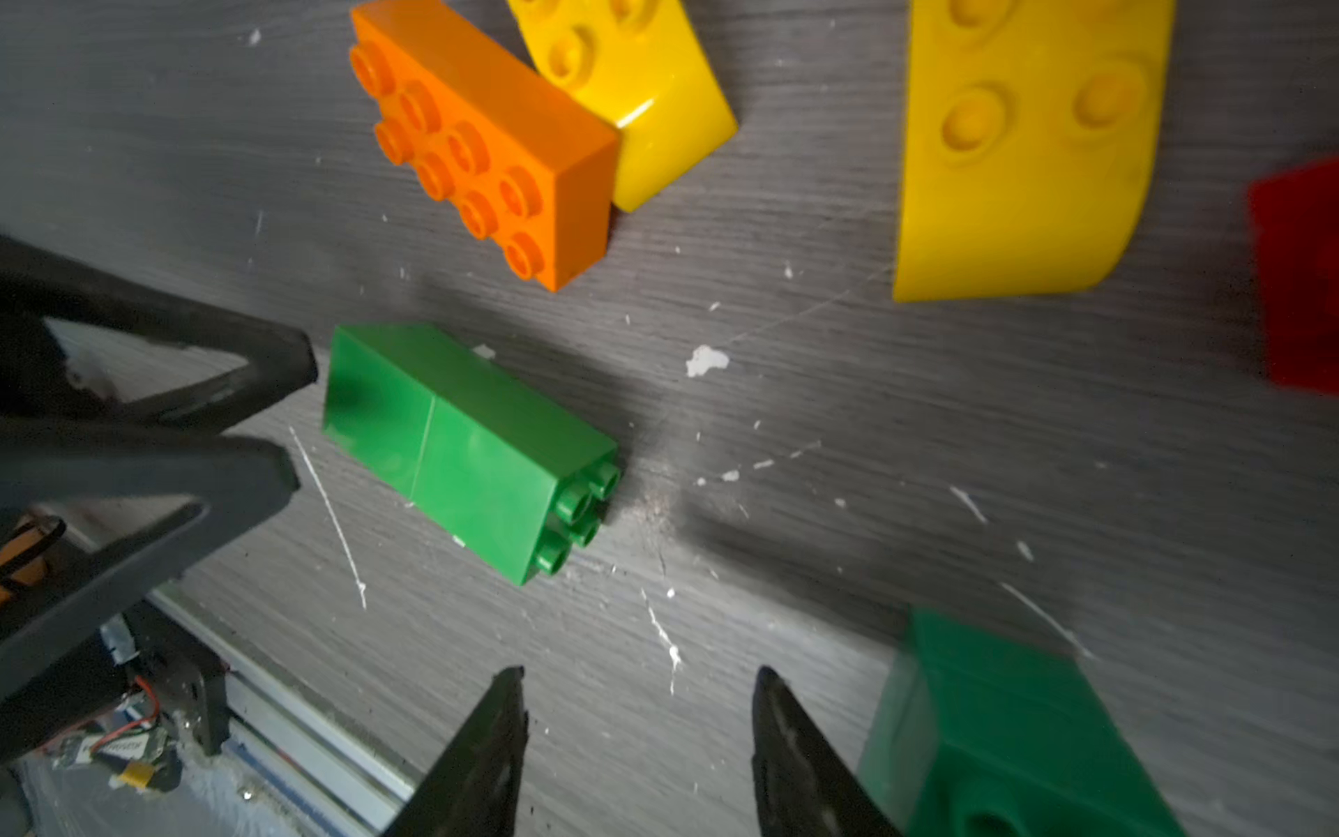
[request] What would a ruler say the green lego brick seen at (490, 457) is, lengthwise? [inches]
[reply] approximately 3.4 inches
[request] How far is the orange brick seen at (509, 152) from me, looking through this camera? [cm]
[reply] approximately 9.4 centimetres
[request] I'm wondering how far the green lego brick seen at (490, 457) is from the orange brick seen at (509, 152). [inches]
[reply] approximately 2.4 inches
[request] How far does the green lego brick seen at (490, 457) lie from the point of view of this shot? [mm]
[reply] approximately 113 millimetres
